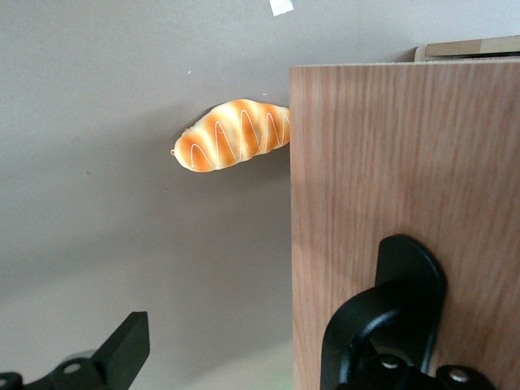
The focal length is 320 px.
The forward offset of the bread roll at (231, 135) from the gripper's fingertips along the gripper's pointing direction is 16.2 cm.
To line the gripper up with the bread roll at (231, 135) in its own frame, it must move 9.0 cm up.
To line the gripper up with the bread roll at (231, 135), it needs to move 1.7 cm left.
